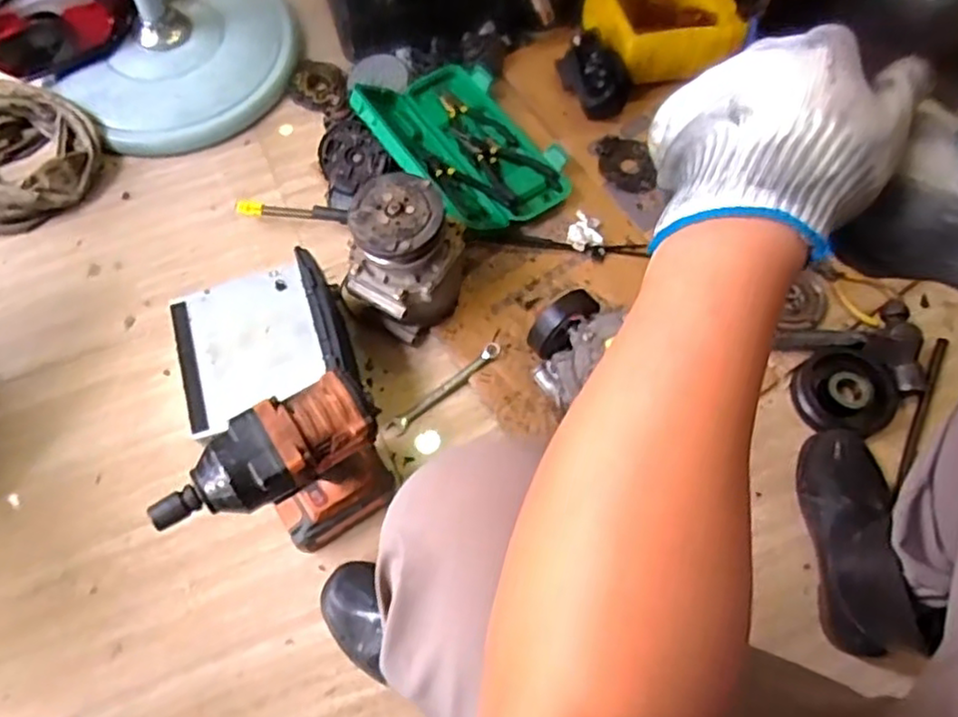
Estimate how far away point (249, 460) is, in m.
0.62
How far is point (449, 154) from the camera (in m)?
0.95
